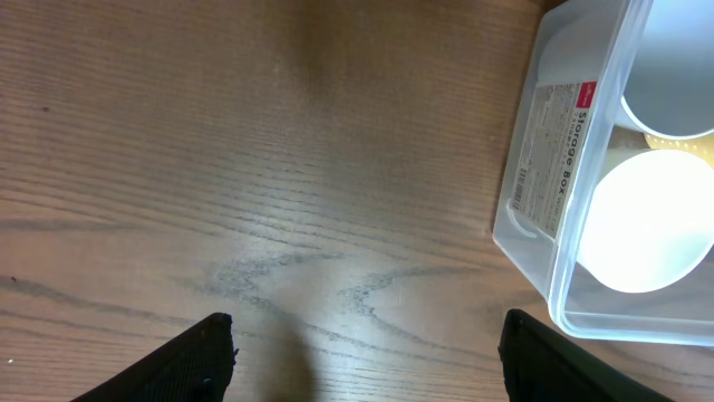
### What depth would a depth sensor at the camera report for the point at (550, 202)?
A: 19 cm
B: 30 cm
A

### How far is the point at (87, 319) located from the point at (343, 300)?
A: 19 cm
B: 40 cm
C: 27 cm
A

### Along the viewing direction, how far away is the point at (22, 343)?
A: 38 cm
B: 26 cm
B

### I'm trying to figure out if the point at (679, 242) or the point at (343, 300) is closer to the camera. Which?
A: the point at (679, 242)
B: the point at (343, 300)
A

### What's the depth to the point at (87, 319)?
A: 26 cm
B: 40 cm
A

